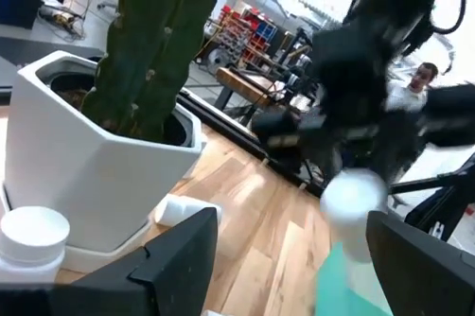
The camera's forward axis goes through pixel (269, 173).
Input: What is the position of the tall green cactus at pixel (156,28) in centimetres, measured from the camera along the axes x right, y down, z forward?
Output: [-7.5, -9.6, 20.2]
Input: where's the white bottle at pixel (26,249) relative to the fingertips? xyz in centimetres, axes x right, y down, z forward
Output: [-15.2, 2.5, 6.7]
